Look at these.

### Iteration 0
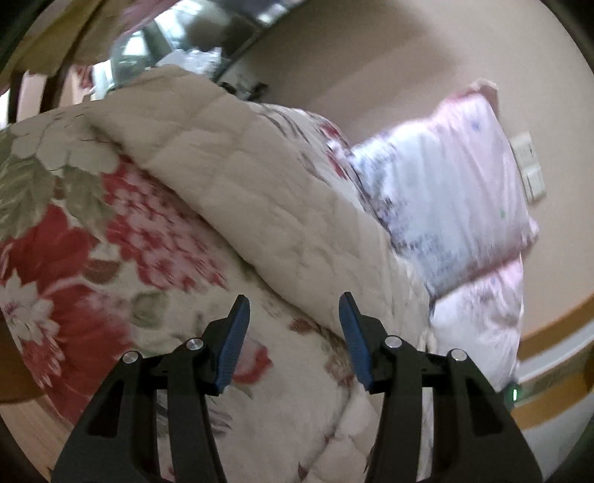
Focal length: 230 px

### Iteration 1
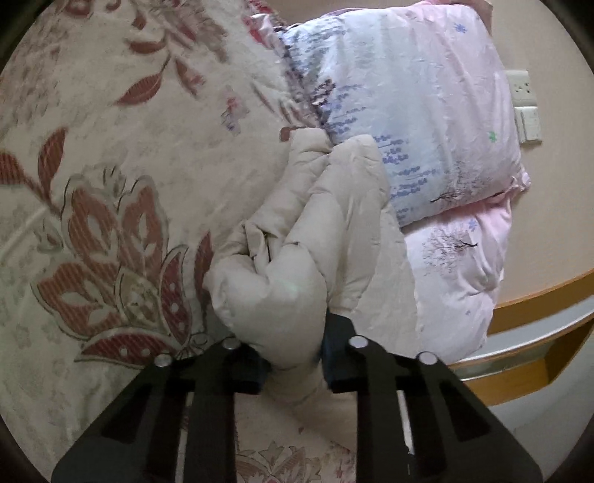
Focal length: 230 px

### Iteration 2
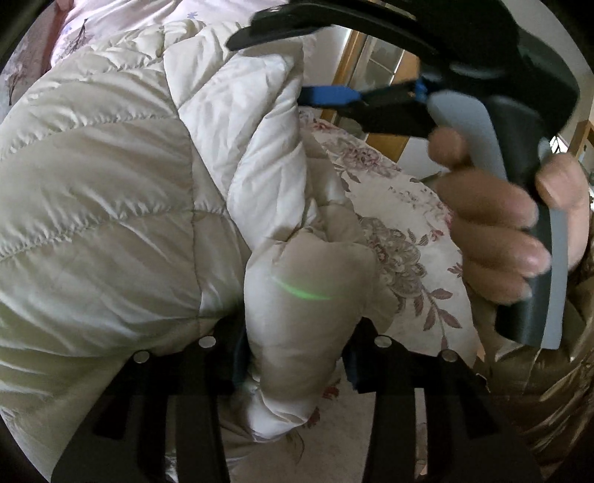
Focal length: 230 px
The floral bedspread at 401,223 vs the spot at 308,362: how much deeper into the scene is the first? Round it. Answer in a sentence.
From the viewpoint, the floral bedspread at 401,223 is farther than the spot at 308,362 by approximately 0.22 m.
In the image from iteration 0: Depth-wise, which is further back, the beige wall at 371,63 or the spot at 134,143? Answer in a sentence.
Out of the beige wall at 371,63 and the spot at 134,143, the one further from the camera is the beige wall at 371,63.
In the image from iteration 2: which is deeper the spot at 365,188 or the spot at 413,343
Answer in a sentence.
Of the pair the spot at 365,188 and the spot at 413,343, the one farther out is the spot at 365,188.
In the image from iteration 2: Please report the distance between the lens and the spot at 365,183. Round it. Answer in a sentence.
The z-distance from the camera to the spot at 365,183 is 0.35 m.
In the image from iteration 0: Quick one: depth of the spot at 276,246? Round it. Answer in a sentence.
The z-distance from the camera to the spot at 276,246 is 0.17 m.
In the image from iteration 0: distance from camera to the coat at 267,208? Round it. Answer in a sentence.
Seen from the camera, the coat at 267,208 lies at a depth of 0.17 m.
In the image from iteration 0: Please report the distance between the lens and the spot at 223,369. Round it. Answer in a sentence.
The camera is separated from the spot at 223,369 by 0.07 m.
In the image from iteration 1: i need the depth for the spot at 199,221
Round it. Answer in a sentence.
The distance from the camera to the spot at 199,221 is 0.10 m.
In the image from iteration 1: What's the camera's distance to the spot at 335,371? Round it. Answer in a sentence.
The spot at 335,371 has a depth from the camera of 0.07 m.
